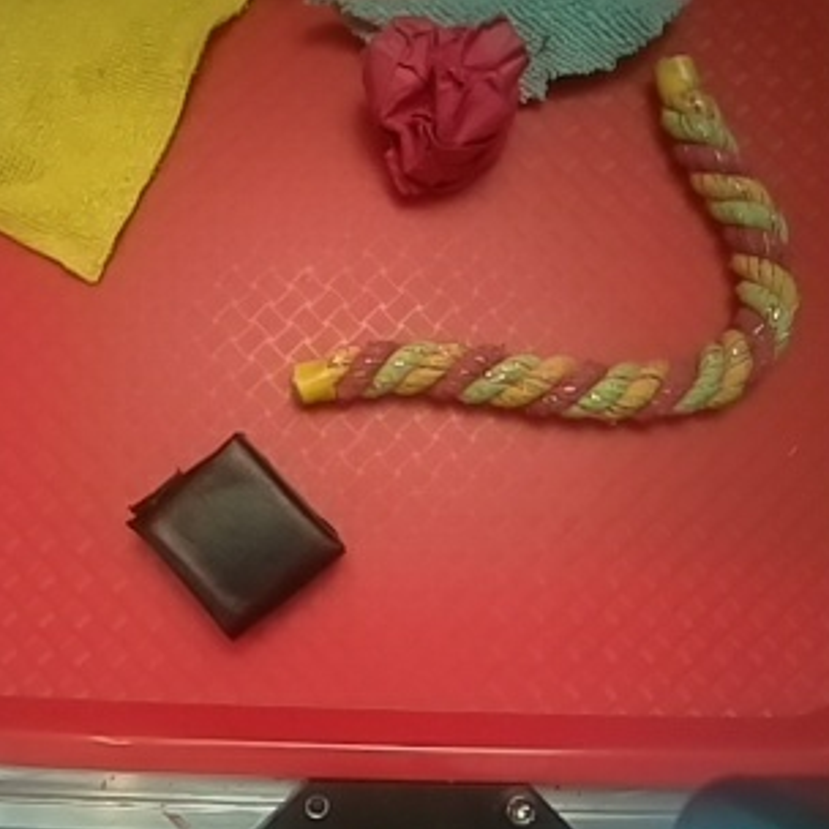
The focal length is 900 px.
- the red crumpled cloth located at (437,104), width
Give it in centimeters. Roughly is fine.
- About 4 cm
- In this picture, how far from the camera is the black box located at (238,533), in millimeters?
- About 261 mm
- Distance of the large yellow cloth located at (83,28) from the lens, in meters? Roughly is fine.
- About 0.29 m
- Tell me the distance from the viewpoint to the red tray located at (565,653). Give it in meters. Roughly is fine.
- About 0.28 m
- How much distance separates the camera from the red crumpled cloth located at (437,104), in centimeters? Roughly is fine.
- About 26 cm
